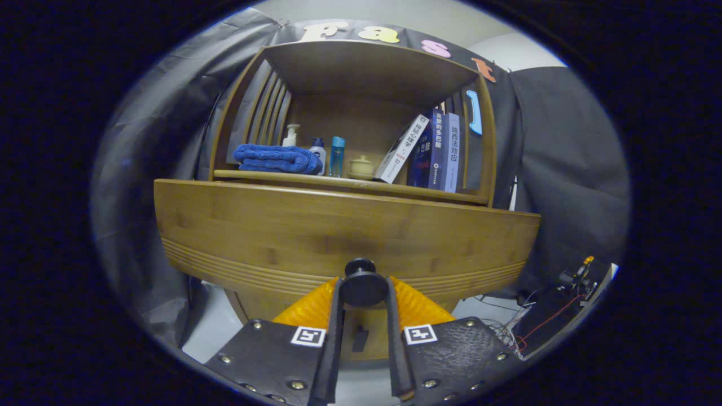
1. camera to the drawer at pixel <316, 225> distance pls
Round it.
about 6 in
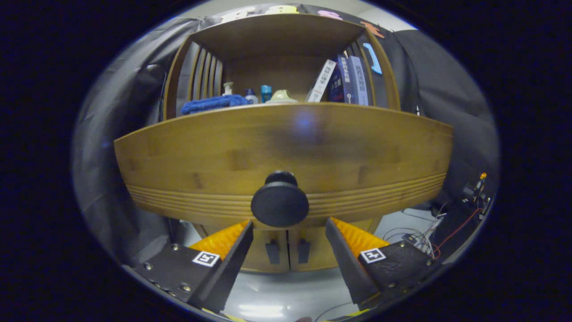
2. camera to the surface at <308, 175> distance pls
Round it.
about 5 in
